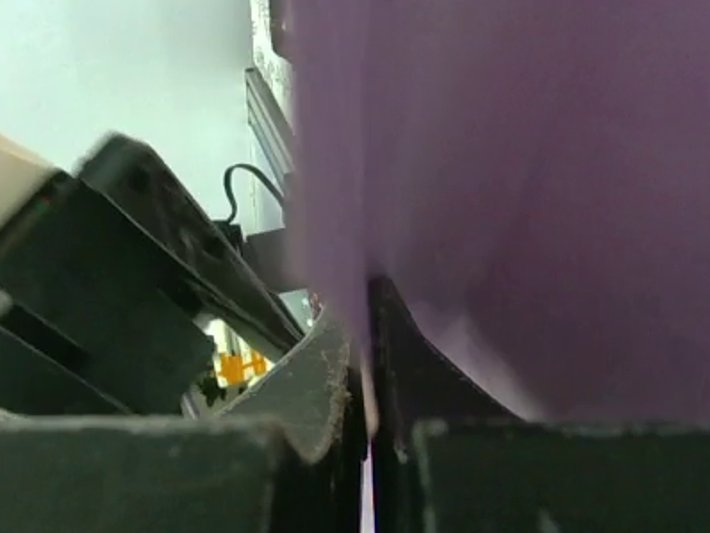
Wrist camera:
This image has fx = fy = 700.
How far away does the spot at (343, 327) sit from the point where this was shot? Report lengths in metres. No need to be exact.
0.11 m
Tell me if the spot at (152, 56) is farther away than the spot at (223, 442). Yes or no?
yes
Compare the depth of the spot at (0, 198) and the spot at (161, 91). Which is farther?
the spot at (161, 91)
Work out how far the spot at (49, 412) is from the camera's viewpoint. Report lengths in metres. No need to be exact.
0.22 m
What distance is the spot at (125, 8) from the camera at? Report lengths in metres. No need to be exact.
0.77 m
